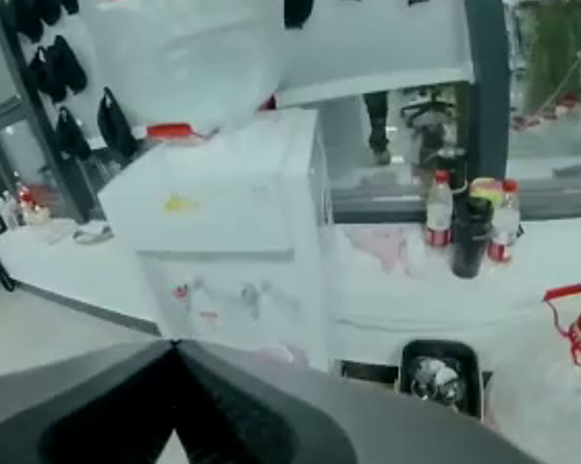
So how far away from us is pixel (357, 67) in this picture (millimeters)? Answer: 831 mm.
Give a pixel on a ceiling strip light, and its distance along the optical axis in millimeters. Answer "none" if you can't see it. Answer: none
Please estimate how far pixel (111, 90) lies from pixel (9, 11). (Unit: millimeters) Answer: 646 mm.
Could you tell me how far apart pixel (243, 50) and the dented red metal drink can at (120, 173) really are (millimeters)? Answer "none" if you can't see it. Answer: none
